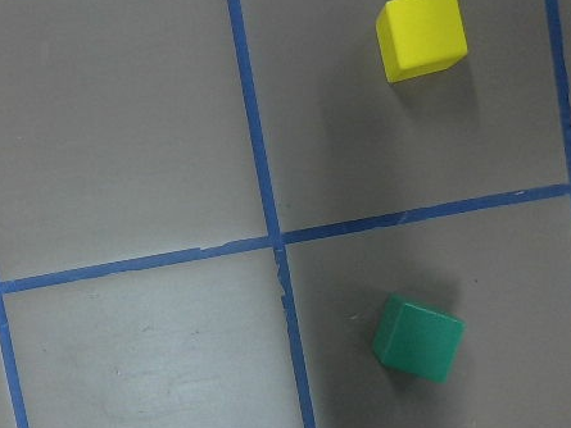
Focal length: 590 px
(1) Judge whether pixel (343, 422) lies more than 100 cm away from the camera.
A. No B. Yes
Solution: A. No
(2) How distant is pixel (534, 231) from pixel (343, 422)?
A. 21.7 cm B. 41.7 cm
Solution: A. 21.7 cm
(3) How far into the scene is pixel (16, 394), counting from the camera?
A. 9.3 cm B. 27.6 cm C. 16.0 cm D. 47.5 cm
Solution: D. 47.5 cm
